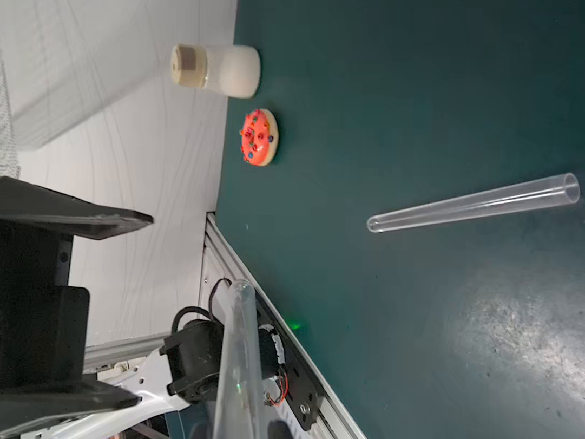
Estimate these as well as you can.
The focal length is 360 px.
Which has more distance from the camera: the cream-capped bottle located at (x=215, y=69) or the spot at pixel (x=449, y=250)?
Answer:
The cream-capped bottle located at (x=215, y=69).
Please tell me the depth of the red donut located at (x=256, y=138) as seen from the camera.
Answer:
0.460 m.
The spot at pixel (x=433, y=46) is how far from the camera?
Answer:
0.290 m.
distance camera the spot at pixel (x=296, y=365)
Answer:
0.446 m.
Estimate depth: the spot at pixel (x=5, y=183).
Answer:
0.163 m.
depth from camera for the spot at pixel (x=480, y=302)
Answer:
0.267 m.
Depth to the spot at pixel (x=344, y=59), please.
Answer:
0.370 m.
